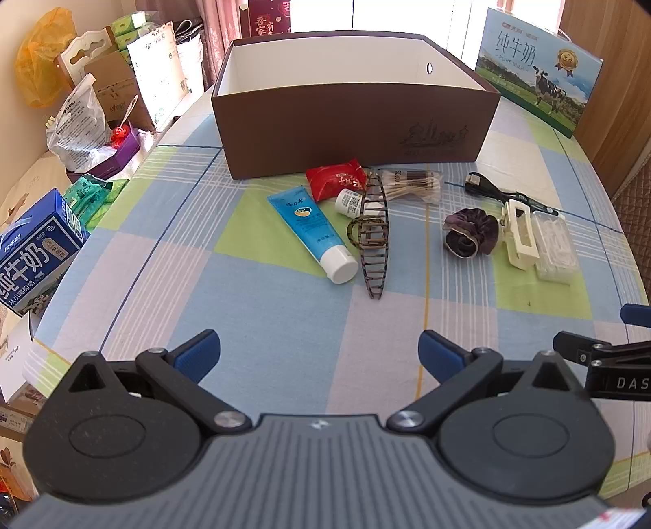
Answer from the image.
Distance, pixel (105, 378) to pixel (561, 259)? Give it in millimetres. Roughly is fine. about 386 millimeters
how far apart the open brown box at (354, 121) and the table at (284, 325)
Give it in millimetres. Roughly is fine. about 228 millimeters
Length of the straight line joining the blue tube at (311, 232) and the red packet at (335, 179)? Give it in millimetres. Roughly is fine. about 79 millimeters
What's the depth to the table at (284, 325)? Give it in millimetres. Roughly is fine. about 259 millimeters
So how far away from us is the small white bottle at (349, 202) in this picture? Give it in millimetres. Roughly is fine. about 310 millimeters
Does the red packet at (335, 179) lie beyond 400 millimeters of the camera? no
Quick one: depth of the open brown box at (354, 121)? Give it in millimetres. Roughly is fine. about 313 millimeters
